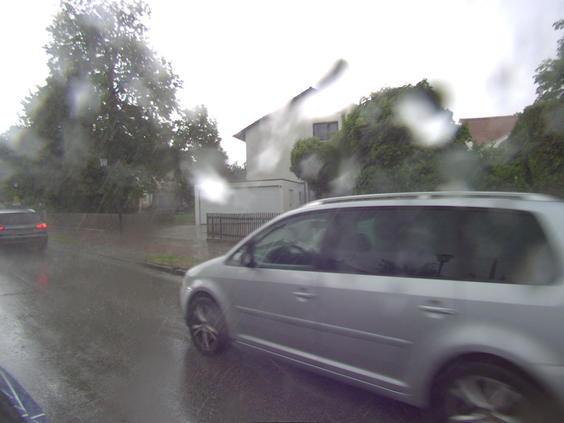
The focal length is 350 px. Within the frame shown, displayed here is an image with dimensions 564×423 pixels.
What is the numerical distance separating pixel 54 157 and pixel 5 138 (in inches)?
1119

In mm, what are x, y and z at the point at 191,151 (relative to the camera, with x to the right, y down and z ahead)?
(-6241, -4029, 24519)

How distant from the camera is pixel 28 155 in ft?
84.7

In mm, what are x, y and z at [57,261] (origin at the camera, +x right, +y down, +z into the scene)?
(-7067, 1522, 11249)

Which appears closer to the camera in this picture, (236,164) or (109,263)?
(109,263)

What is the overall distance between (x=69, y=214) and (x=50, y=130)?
6.09 meters

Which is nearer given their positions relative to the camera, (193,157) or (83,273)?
(83,273)

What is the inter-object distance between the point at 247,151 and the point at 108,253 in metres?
17.1

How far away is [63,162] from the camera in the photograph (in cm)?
2343

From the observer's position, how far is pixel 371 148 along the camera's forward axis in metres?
9.23

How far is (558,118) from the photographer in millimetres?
6592

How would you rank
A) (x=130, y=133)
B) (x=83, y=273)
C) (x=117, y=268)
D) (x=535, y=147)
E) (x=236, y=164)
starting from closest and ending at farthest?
(x=535, y=147) < (x=83, y=273) < (x=117, y=268) < (x=130, y=133) < (x=236, y=164)

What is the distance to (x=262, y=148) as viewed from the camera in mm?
28007

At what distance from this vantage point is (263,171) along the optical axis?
28.0 m

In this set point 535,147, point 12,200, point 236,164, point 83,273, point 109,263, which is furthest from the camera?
point 236,164

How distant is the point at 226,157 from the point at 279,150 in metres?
4.52

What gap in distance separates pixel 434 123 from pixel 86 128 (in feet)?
68.6

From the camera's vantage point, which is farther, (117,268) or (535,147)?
(117,268)

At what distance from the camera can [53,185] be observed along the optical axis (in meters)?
25.6

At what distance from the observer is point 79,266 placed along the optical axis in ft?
32.7

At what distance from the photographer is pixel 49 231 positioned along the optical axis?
514 inches

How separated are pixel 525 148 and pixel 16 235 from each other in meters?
15.4

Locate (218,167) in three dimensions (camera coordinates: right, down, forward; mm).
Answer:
(-4584, -3071, 25624)
